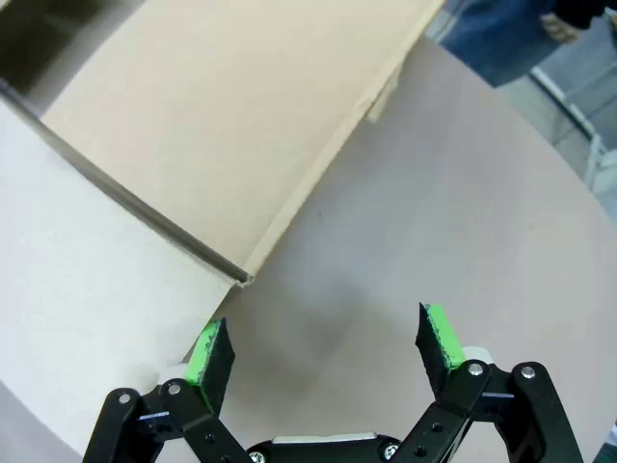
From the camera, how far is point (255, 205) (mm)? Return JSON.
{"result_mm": 141}

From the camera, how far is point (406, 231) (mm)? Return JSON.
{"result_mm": 259}

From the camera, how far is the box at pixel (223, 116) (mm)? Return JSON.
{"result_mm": 140}

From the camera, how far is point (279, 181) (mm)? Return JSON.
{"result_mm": 144}

